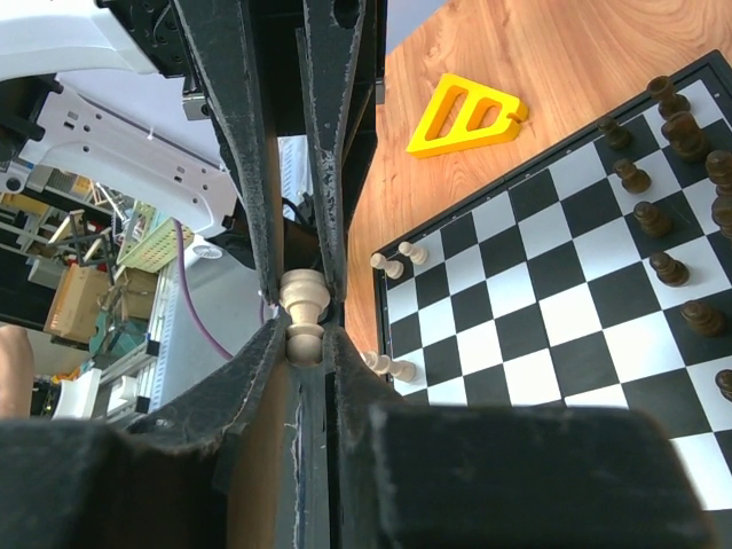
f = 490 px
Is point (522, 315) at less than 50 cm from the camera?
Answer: Yes
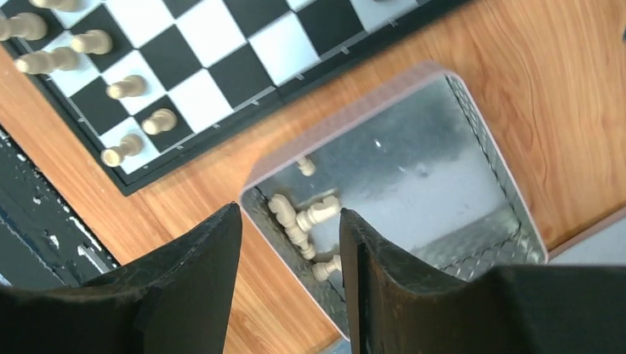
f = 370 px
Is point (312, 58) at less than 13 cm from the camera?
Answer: No
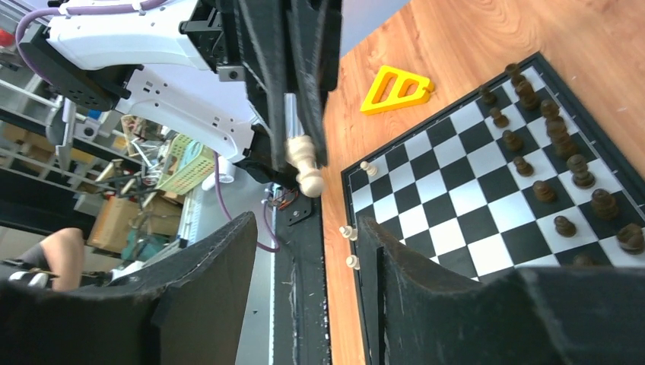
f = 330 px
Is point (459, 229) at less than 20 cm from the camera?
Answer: No
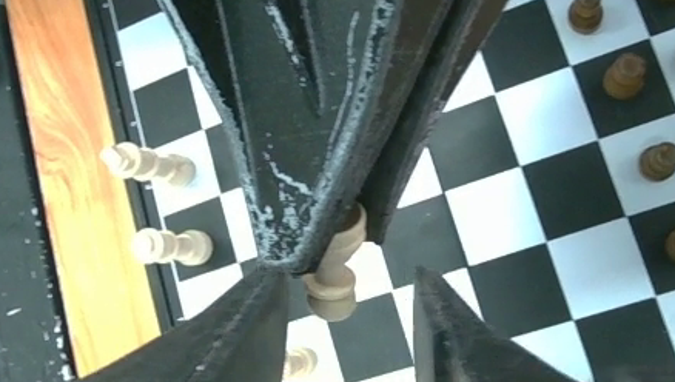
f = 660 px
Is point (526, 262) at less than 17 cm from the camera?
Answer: No
